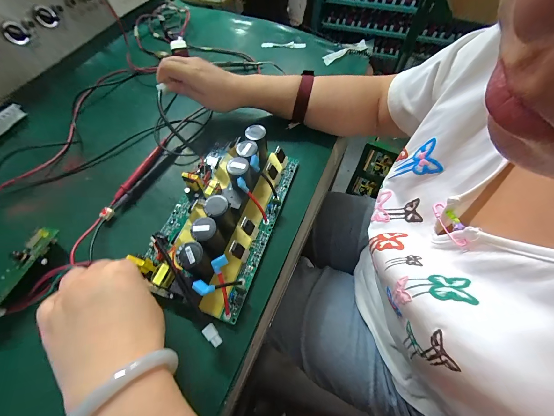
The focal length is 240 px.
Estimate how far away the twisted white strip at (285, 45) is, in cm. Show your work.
Edge pixels: (261, 45), (306, 45)
Physical size ≈ 9.9 cm
Size in pixels = 306 - 261 = 45 px
Depth = focal length · physical size / size in pixels = 240 · 9.9 / 45 = 52.8 cm
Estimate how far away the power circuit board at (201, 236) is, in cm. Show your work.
Edge pixels: (255, 124), (184, 302)
Physical size ≈ 24.5 cm
Size in pixels = √((255 - 184)² + (302 - 124)²) = 192 px
Depth = focal length · physical size / size in pixels = 240 · 24.5 / 192 = 30.6 cm
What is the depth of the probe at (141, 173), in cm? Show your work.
Edge pixels: (170, 138), (110, 206)
Physical size ≈ 13.6 cm
Size in pixels = √((170 - 110)² + (206 - 138)²) = 91 px
Depth = focal length · physical size / size in pixels = 240 · 13.6 / 91 = 35.9 cm
